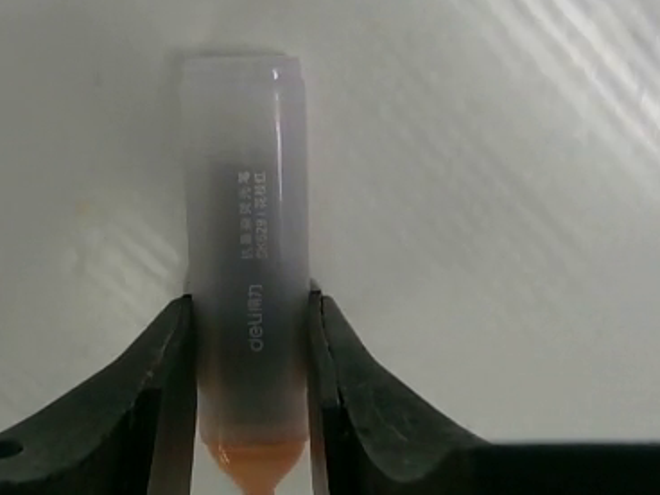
What is the fingertip distance to the marker at (246, 251) in metres? A rough figure will do.
roughly 0.02 m
